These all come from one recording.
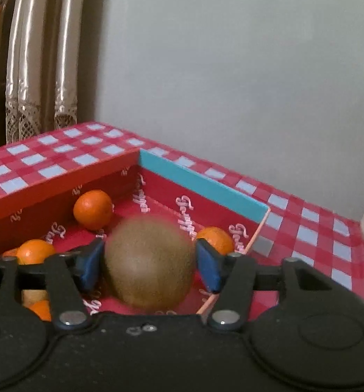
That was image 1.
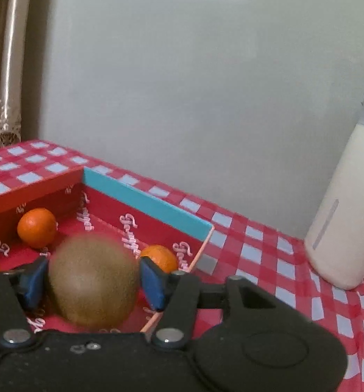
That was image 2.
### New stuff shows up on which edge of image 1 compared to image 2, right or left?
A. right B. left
B.

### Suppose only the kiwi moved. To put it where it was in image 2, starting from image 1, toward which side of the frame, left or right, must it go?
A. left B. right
A.

